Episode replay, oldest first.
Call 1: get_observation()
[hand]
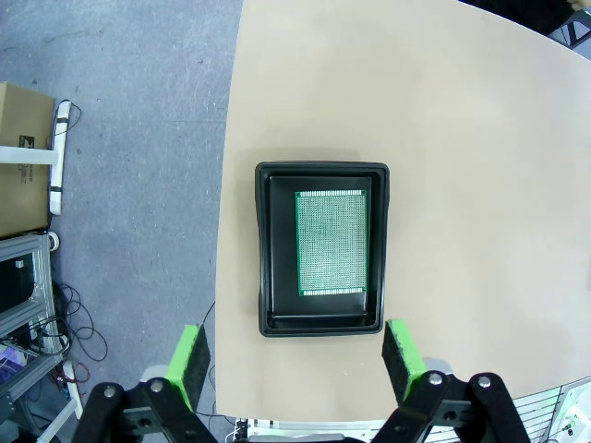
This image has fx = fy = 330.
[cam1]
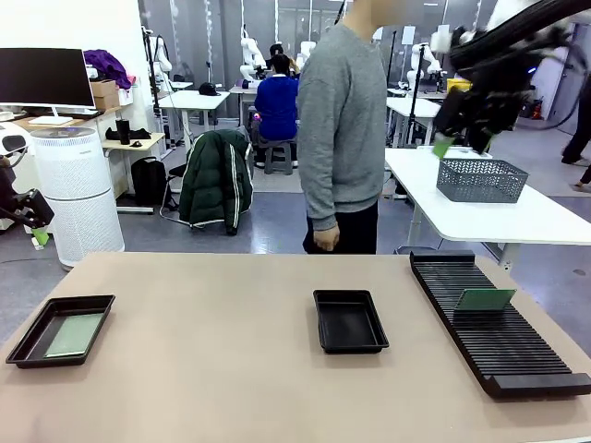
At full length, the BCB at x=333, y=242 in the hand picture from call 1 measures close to 11.9 cm.
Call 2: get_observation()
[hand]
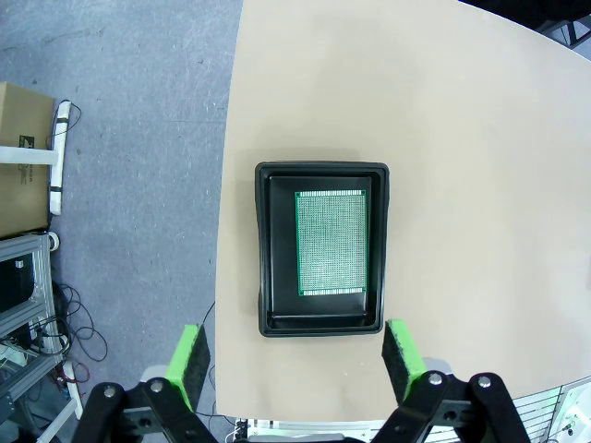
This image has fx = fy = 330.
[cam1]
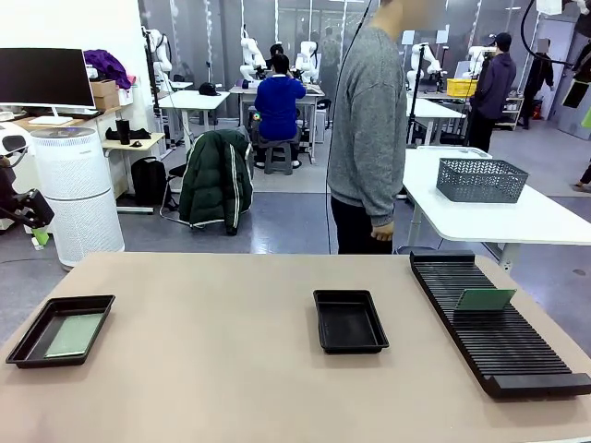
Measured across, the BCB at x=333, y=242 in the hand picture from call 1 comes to 7.9 cm.
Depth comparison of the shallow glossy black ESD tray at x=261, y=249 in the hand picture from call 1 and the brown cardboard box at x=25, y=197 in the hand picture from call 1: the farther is the brown cardboard box.
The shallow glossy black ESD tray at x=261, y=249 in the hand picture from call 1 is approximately 13.3 cm in width.
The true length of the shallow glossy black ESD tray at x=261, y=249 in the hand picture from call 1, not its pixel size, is 18.8 cm.
